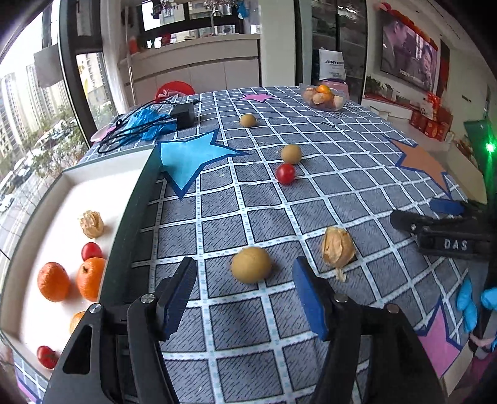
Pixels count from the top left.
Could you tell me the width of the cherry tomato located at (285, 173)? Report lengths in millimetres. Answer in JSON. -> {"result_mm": 21}
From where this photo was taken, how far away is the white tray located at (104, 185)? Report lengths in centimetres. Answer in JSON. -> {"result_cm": 22.3}
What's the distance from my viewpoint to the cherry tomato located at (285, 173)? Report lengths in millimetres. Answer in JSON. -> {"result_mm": 194}
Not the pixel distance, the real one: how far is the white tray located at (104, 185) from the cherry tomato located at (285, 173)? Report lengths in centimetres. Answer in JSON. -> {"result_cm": 24.9}
